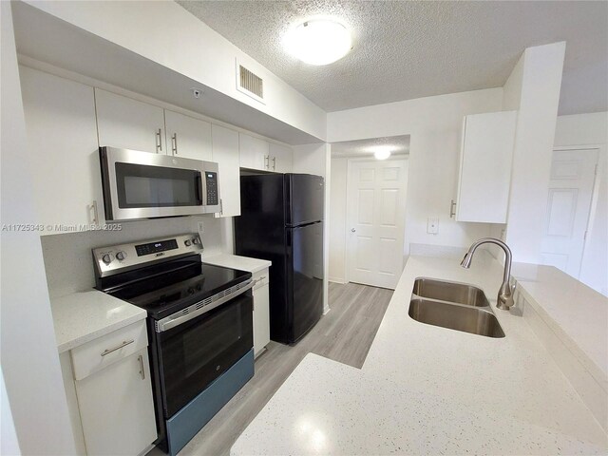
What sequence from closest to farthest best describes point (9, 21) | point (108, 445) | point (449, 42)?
1. point (9, 21)
2. point (108, 445)
3. point (449, 42)

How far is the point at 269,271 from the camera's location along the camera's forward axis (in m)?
2.39

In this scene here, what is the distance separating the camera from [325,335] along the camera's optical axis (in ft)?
8.77

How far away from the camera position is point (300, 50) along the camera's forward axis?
53.7 inches

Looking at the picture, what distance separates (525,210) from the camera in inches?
64.2

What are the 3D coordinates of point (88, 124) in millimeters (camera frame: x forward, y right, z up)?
(1248, -1062, 509)

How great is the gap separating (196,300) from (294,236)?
1.04 meters

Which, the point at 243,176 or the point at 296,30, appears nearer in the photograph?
the point at 296,30

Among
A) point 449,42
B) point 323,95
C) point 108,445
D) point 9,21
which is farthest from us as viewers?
point 323,95

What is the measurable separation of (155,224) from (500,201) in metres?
2.44

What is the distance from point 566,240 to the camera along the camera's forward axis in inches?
110

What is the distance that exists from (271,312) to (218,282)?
3.03ft

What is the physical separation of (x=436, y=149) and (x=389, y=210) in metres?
1.57

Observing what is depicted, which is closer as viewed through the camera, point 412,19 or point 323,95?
point 412,19

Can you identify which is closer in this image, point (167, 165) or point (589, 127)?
point (167, 165)

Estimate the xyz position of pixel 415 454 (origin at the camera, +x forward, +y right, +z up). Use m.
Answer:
(0.51, 0.22, -0.45)

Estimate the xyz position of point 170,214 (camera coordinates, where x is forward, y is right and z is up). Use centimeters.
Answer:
(155, -82, 8)

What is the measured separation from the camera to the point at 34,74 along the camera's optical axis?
3.54ft

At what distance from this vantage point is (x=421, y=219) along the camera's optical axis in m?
2.42

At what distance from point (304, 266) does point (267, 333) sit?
0.71 meters

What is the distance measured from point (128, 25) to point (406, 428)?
1637mm

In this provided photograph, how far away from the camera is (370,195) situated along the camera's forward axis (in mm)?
3928

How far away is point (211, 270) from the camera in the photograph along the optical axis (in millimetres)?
1965
